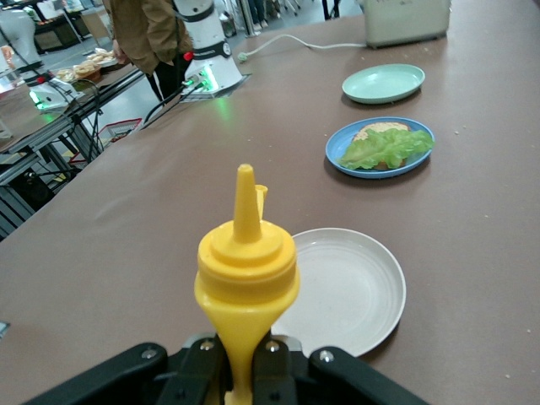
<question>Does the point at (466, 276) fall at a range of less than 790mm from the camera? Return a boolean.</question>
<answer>True</answer>
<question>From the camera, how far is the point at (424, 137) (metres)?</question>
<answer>0.574m</answer>
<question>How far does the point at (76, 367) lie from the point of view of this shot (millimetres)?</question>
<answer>439mm</answer>
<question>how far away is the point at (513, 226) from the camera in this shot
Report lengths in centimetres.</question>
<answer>44.1cm</answer>
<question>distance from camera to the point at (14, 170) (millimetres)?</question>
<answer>1367mm</answer>
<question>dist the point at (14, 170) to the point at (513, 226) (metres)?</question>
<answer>1.701m</answer>
